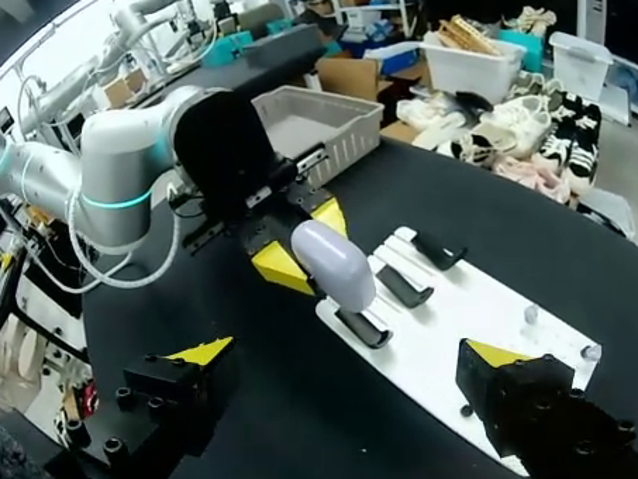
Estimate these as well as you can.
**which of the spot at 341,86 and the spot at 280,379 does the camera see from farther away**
spot at 341,86

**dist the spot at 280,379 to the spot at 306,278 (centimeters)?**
19.0

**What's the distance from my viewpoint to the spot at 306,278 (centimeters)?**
16.8

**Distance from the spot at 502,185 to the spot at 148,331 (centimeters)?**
59.0

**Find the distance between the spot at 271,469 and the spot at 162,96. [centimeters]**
269.0

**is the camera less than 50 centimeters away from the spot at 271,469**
yes

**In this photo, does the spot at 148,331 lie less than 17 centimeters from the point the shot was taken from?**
no

